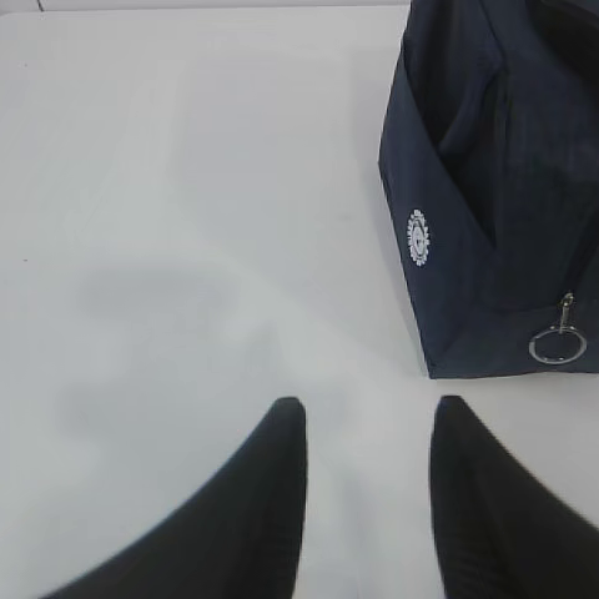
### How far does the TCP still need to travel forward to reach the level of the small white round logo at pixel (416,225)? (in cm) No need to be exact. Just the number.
25

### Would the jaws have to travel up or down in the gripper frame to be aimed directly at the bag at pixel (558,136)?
up

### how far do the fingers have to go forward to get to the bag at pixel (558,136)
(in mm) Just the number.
161

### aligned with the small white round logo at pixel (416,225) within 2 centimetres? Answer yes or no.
no

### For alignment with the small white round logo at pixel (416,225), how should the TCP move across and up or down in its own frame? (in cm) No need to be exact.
3 to the right, then 3 down

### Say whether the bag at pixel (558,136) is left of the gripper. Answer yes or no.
no

